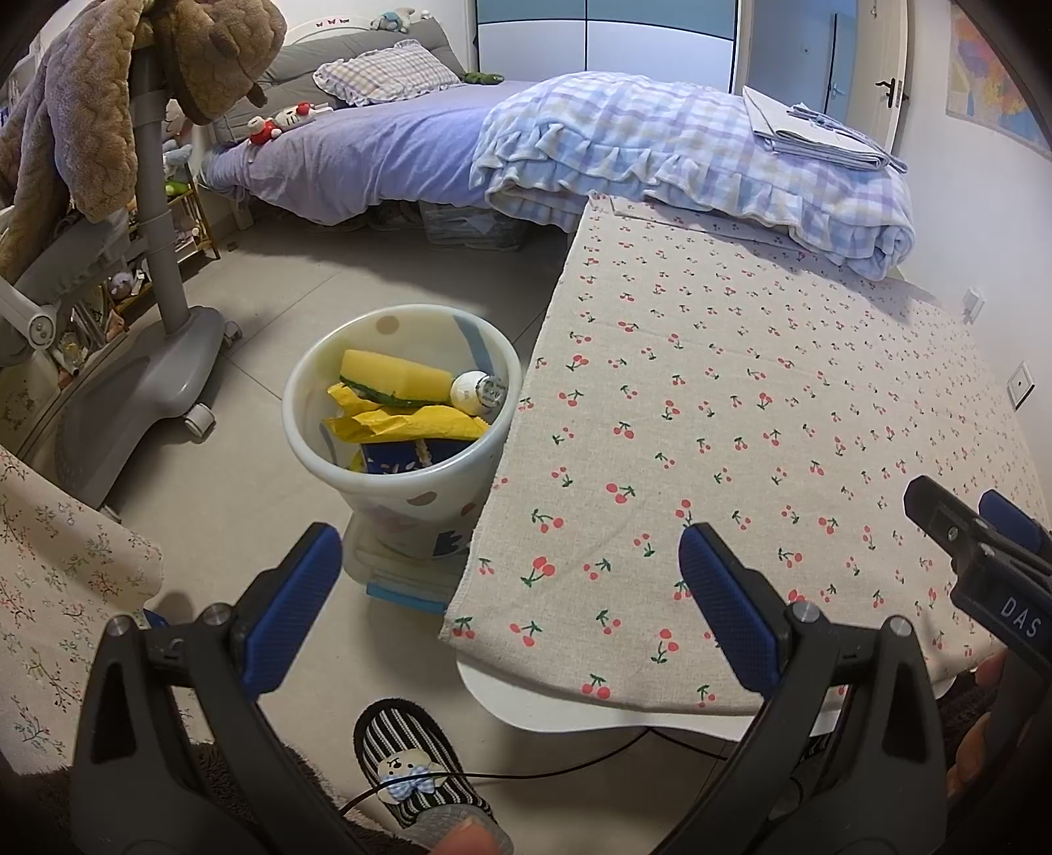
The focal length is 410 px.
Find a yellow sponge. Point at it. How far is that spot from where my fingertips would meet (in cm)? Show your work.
Where the fingertips would meet: at (509, 520), depth ~ 13.1 cm
Yellow sponge: at (392, 381), depth ~ 30.1 cm
Ahead = object depth - fingertip depth = 30.1 - 13.1 = 17.0 cm
Right of the fingertips ~ -9.0 cm
Down from the fingertips ~ -6.0 cm
Straight-line distance = sqrt(ahead**2 + right**2 + down**2) = sqrt(17.0**2 + (-9.0)**2 + (-6.0)**2) = 20.1 cm
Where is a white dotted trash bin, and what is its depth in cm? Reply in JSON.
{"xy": [425, 515], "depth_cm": 28.4}
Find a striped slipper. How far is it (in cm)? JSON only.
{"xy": [400, 740], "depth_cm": 31.8}
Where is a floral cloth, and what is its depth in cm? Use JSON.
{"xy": [721, 375], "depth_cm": 28.6}
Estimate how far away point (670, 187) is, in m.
0.451
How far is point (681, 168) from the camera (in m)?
0.427
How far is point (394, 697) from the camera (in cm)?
38.7
